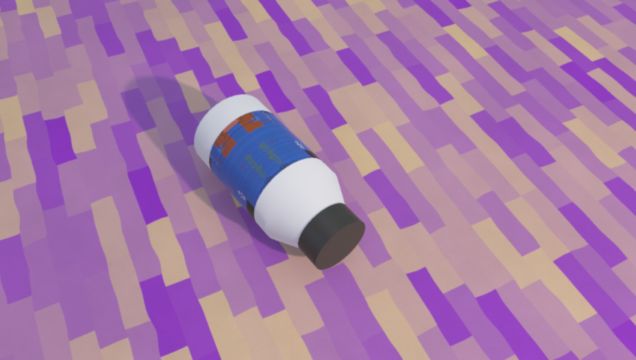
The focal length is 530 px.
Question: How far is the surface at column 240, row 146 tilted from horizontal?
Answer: 28°.

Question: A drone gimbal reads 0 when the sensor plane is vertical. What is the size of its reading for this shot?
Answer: 52°.

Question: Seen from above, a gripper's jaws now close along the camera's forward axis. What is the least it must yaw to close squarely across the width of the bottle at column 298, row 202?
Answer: 51°.

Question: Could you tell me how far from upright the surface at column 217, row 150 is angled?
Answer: 36°.

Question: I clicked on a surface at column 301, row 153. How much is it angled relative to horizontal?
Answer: 27°.

